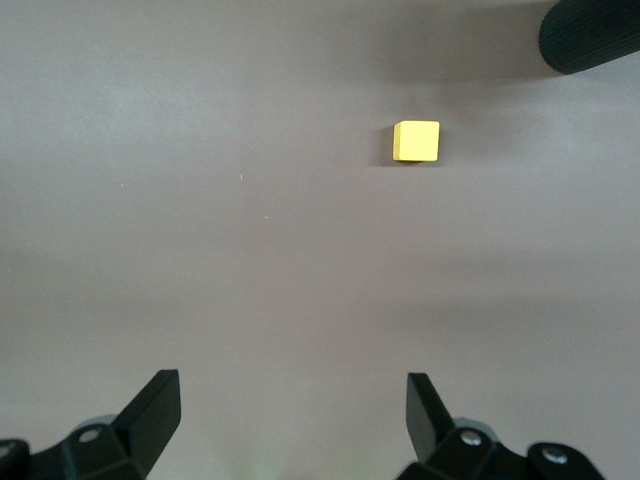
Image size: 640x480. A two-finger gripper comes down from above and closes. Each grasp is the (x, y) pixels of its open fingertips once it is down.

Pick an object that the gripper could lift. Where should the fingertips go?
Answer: [[386, 143], [439, 138]]

